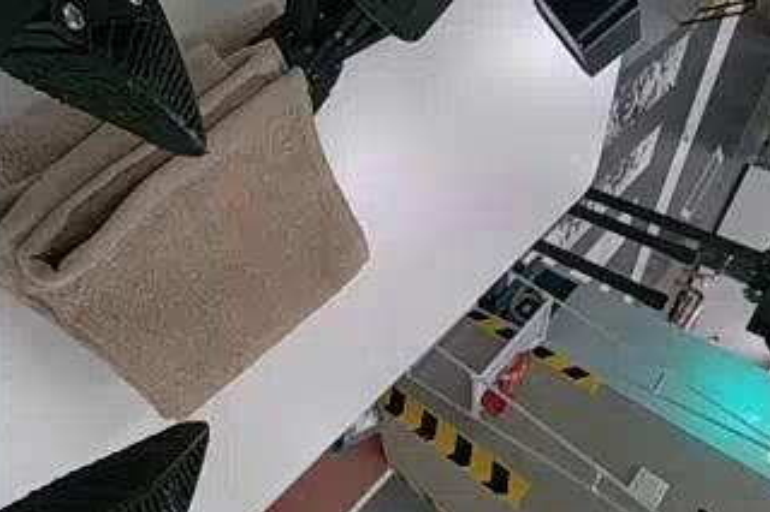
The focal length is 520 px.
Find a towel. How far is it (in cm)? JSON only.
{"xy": [179, 256], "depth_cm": 31.4}
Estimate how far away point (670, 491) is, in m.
2.030
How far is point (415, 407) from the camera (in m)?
2.356
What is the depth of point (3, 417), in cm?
30.1
